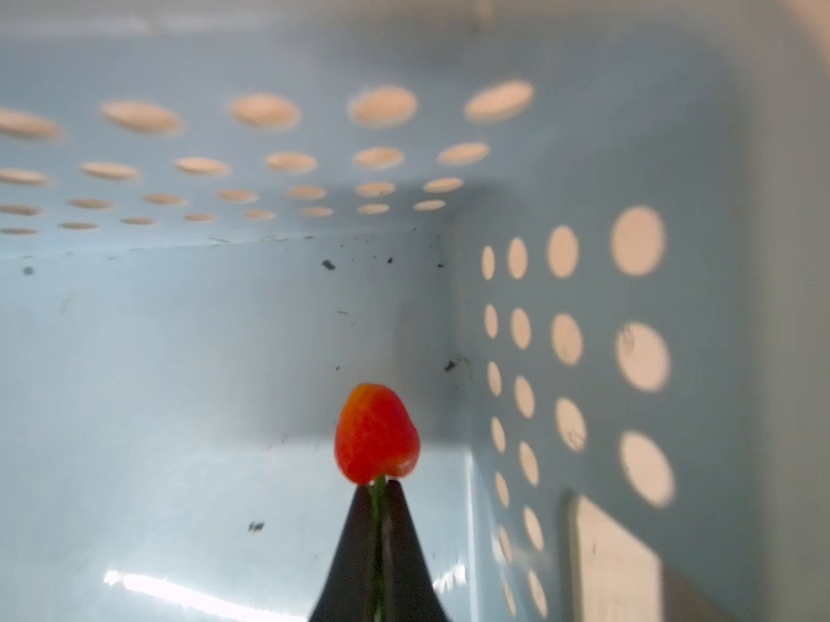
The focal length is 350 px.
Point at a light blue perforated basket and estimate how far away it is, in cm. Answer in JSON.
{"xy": [68, 344], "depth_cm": 11.1}
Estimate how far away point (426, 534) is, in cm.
12.0
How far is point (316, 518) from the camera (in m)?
0.118
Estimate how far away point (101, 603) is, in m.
0.116
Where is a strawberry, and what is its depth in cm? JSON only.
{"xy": [379, 458], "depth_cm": 9.4}
